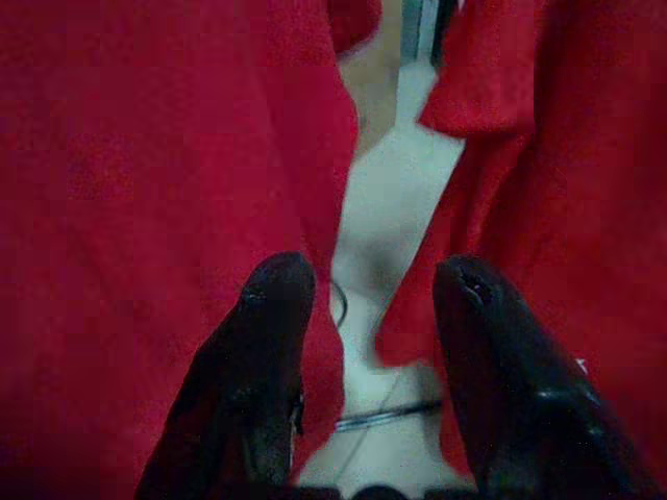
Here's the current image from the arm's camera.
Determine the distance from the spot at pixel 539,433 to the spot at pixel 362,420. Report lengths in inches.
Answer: 28.8 in.
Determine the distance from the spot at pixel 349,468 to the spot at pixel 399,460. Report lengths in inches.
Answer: 3.2 in.
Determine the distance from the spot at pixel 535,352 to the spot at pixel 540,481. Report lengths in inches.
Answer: 0.7 in.
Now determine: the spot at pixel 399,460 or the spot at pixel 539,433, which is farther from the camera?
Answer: The spot at pixel 399,460.
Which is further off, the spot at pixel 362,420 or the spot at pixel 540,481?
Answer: The spot at pixel 362,420.
